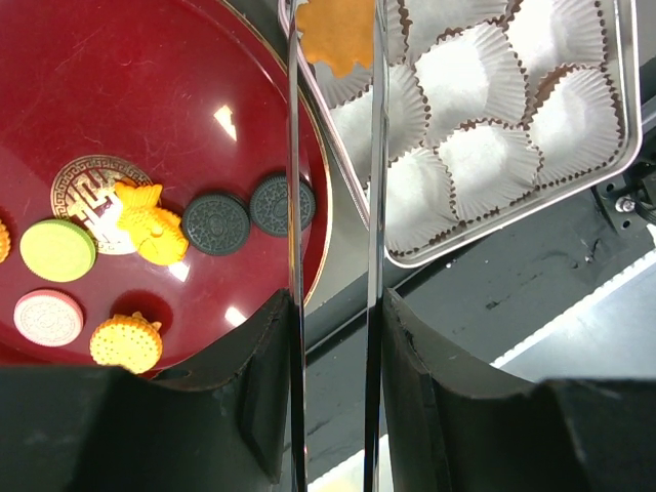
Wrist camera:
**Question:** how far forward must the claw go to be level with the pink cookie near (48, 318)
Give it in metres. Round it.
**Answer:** ~0.06 metres

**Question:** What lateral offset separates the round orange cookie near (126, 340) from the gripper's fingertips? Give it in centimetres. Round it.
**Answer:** Left: 15 centimetres

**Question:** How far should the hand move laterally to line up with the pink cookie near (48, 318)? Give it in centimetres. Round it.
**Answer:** Left: 21 centimetres

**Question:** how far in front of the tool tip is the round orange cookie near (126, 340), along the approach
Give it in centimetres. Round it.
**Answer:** ~5 centimetres

